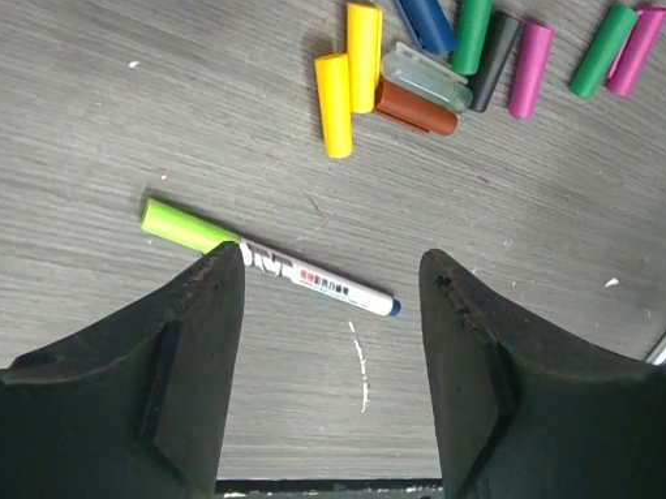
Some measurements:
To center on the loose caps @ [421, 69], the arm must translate right.
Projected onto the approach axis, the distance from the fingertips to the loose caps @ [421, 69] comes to 9.6 cm.
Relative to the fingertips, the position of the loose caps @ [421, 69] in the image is higher.
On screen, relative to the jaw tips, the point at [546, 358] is lower.
